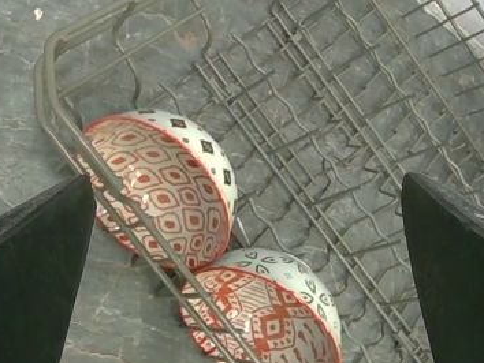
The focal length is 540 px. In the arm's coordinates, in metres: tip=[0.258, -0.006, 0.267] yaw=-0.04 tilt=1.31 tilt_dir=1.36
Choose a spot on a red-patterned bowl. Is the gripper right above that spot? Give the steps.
Red-patterned bowl: pixel (172, 169)
Going straight down, the gripper lands at: (38, 271)
Error right in the picture ≈ 0.061 m
Error up in the picture ≈ 0.061 m
Picture right, in the arm's axes = (cos(yaw), sin(yaw)) = (cos(-0.04), sin(-0.04)) = (0.999, -0.040)
Picture up, in the arm's axes = (-sin(yaw), cos(yaw)) = (0.040, 0.999)
Move = error right × picture right + error up × picture up = 0.061 × (0.999, -0.040) + 0.061 × (0.040, 0.999) = (0.063, 0.058) m
Target = tip + move = (0.258, -0.006) + (0.063, 0.058) = (0.321, 0.052) m
Distance to move = √(0.063² + 0.058²) = 0.086 m
Lined up (within 0.02 m)? 0.086 ≥ 0.02, so no
